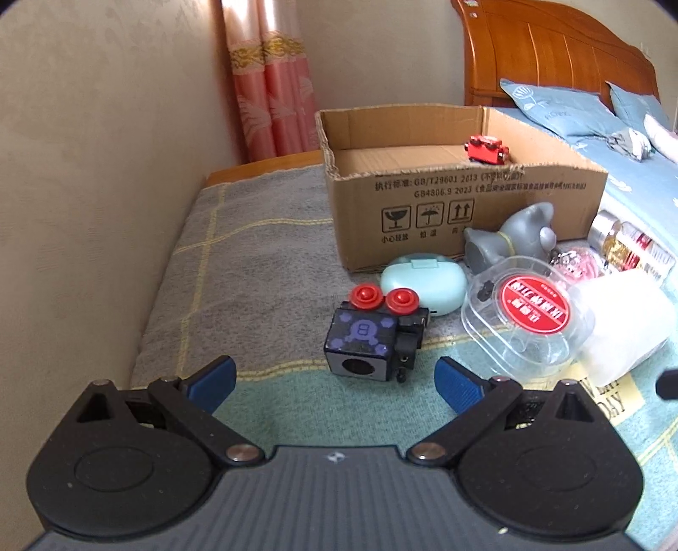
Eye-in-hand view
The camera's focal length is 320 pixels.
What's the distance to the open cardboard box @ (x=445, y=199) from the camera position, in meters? 0.196 meters.
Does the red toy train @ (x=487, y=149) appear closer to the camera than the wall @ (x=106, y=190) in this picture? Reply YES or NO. NO.
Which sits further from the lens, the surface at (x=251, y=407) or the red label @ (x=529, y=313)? The surface at (x=251, y=407).
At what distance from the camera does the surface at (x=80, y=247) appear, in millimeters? 154 millimeters.
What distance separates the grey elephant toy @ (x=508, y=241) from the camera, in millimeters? 192 millimeters.
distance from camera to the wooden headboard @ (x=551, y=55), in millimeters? 927 millimeters.
